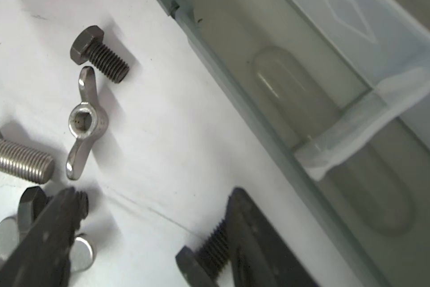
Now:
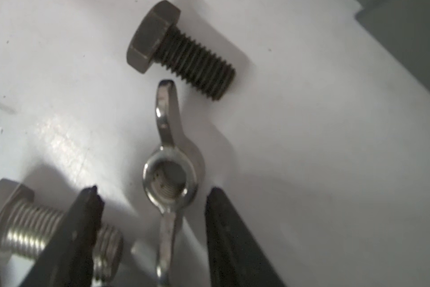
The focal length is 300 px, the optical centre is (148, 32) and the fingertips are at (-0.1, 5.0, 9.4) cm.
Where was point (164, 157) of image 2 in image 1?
[81, 109]
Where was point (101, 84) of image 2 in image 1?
[55, 72]
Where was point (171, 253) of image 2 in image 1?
[75, 159]
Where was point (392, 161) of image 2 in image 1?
[202, 121]
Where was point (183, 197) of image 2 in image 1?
[90, 133]
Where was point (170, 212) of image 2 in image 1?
[80, 138]
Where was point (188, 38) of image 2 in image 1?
[104, 46]
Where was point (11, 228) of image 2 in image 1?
out of view
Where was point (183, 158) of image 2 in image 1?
[91, 109]
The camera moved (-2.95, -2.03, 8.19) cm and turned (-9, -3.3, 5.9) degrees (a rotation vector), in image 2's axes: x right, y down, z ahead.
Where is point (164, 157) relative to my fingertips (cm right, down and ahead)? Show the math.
Match in image 1: (81, 109)
Lens distortion: small
Without the rotation = (81, 109) rotated by (9, 3.3, -5.9) degrees = (106, 65)
Shift in y = 65 - 157 = -92 px
Pixels from centre = 65 - 32 = 33 px
Depth = (focal length × move down - pixels from centre × move ahead) / shift = (300 × (-2.03) - 33 × 8.19) / (-92) = (-609 - 270.27) / (-92) = -879.27 / (-92) = 9.6 cm
Right of the camera ≈ 0.5 cm
Down from the camera ≈ 3.7 cm
From the fingertips = (right, down, depth) - fingertips = (0.5, 3.7, 9.6) - (-0.1, 5.0, 9.4) = (0.6, -1.3, 0.2) cm
Between the fingers? maybe
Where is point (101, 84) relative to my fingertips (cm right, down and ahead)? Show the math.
Match in image 1: (55, 72)
Lens distortion: small
Without the rotation = (55, 72) rotated by (9, 3.3, -5.9) degrees = (77, 33)
Shift in y = 33 - 84 = -51 px
Pixels from centre = 33 - 32 = 1 px
Depth = (focal length × move down - pixels from centre × move ahead) / shift = (300 × (-2.03) - 1 × 8.19) / (-51) = (-609 - 8.19) / (-51) = -617.19 / (-51) = 12.1 cm
Right of the camera ≈ -1.9 cm
Down from the camera ≈ 1.9 cm
From the fingertips = (right, down, depth) - fingertips = (-1.9, 1.9, 12.1) - (-0.1, 5.0, 9.4) = (-1.8, -3.1, 2.7) cm
Between the fingers? no
